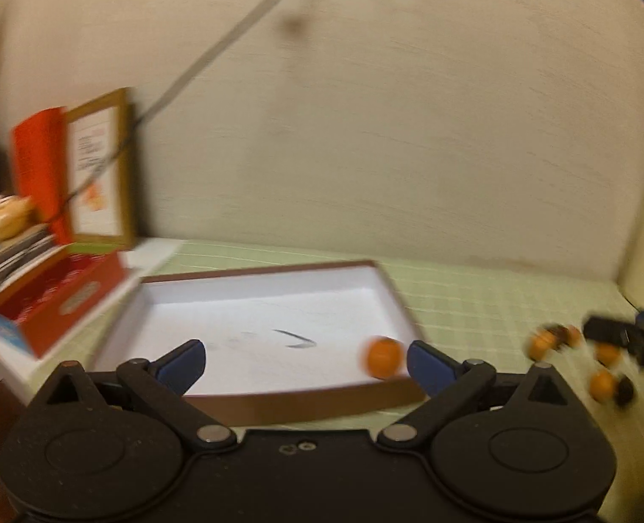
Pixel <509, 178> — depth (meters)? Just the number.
0.437
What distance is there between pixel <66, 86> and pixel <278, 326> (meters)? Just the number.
0.817
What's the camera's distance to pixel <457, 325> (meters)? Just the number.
0.360
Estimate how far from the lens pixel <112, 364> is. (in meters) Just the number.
0.270
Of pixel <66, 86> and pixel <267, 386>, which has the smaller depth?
pixel <267, 386>
